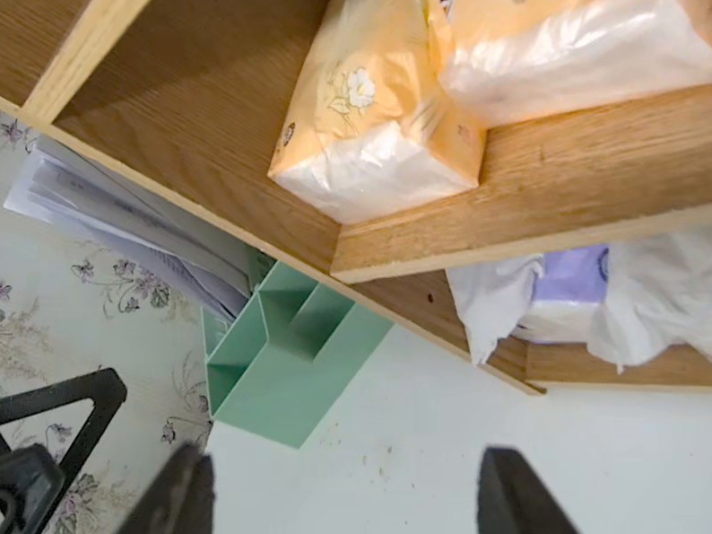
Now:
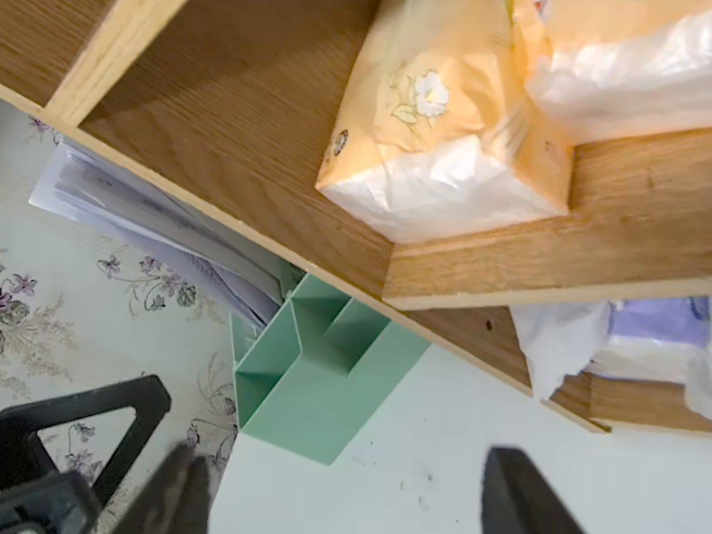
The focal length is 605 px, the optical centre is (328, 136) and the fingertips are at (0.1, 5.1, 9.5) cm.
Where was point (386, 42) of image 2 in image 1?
[327, 45]
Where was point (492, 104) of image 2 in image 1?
[410, 94]
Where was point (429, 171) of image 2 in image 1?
[360, 154]
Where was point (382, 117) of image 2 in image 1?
[321, 109]
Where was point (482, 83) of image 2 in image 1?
[402, 77]
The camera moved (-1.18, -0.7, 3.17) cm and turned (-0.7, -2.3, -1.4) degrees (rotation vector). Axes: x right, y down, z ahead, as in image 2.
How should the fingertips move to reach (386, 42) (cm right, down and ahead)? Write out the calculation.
Match in image 1: (327, 45)
Lens distortion: small
Corrected for the turn = (327, 45) rotated by (0.7, 2.3, 1.4) degrees = (354, 38)
Disparity in x = 354 - 386 = -32 px
Pixels from centre = 354 - 328 = 26 px
Depth = (focal length · move right - pixels from centre · move ahead) / disparity = (605 · (-1.18) - 26 · 3.17) / (-32) = (-713.9 - 82.42) / (-32) = -796.32 / (-32) = 24.9 cm
Right of the camera ≈ 2.4 cm
Down from the camera ≈ -3.6 cm
From the fingertips = (right, down, depth) - fingertips = (2.4, -3.6, 24.9) - (0.1, 5.1, 9.5) = (2.3, -8.7, 15.4) cm
Between the fingers? no
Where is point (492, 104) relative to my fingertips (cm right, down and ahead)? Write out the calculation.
Match in image 1: (410, 94)
Lens distortion: small
Corrected for the turn = (410, 94) rotated by (0.7, 2.3, 1.4) degrees = (436, 89)
Disparity in x = 436 - 492 = -56 px
Pixels from centre = 436 - 328 = 108 px
Depth = (focal length · move right - pixels from centre · move ahead) / disparity = (605 · (-1.18) - 108 · 3.17) / (-56) = (-713.9 - 342.36) / (-56) = -1056.26 / (-56) = 18.9 cm
Right of the camera = (x - centre x) · depth / focal length = (492 - 328) · 18.9 / 605 = 5.1 cm
Down from the camera = (y - centre y) · depth / focal length = (104 - 136) · 18.9 / 605 = -1.0 cm
From the fingertips = (right, down, depth) - fingertips = (5.1, -1.0, 18.9) - (0.1, 5.1, 9.5) = (5.0, -6.1, 9.4) cm
Between the fingers? no
